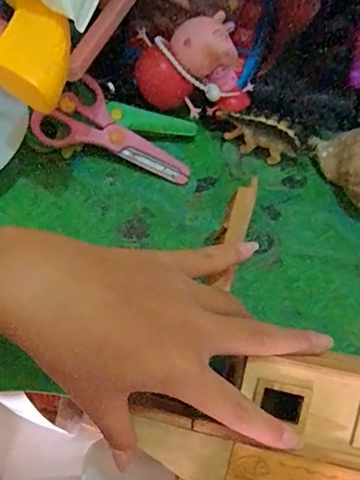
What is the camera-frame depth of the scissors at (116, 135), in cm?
36.3
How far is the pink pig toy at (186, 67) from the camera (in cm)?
35.0
